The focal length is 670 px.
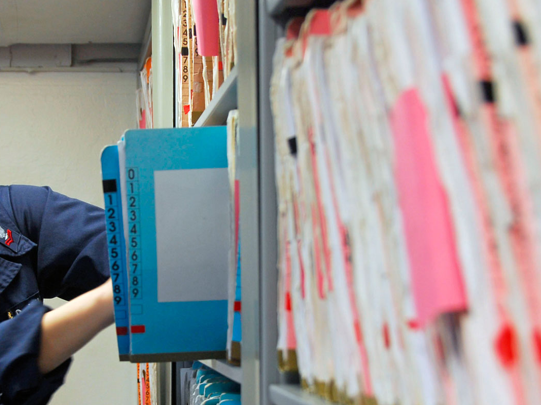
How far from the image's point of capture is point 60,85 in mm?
2727

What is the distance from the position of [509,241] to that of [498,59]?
0.10m

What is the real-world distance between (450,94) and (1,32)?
2418mm

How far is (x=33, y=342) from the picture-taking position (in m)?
0.89

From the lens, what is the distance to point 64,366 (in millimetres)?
961

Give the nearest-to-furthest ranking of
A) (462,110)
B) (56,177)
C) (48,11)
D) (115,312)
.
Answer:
(462,110), (115,312), (48,11), (56,177)

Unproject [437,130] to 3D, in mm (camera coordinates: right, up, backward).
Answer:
(102, 44, -424)

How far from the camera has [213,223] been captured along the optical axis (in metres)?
0.86

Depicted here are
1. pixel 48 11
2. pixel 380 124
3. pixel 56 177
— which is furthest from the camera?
pixel 56 177

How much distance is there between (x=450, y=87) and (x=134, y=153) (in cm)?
49

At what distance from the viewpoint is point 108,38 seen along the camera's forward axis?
2622mm

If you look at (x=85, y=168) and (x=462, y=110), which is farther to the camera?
(x=85, y=168)

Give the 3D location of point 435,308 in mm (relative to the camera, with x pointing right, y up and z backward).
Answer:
(101, -65, -421)

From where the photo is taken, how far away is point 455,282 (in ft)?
1.33

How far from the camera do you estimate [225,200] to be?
87 centimetres

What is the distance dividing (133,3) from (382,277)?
77.6 inches

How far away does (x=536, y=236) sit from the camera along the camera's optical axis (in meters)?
0.35

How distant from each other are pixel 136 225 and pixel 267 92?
0.23 m

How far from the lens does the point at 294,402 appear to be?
0.67 m

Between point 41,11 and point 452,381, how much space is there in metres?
2.20

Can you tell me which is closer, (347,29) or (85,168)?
(347,29)

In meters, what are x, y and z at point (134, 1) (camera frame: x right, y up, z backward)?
(-0.46, 0.67, -2.25)

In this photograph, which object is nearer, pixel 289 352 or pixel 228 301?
pixel 289 352
